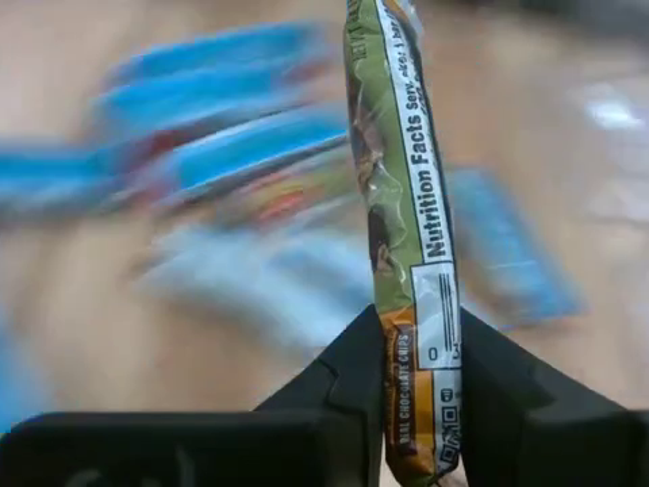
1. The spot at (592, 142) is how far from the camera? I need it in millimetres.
Roughly 348 mm
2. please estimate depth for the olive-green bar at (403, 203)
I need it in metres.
Roughly 0.083 m
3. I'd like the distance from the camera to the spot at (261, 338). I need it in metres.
Roughly 0.208 m
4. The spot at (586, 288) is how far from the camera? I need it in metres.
Roughly 0.262 m
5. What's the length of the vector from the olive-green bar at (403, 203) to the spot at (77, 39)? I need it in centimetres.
Roughly 29.2 cm
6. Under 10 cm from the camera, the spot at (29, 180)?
Nope
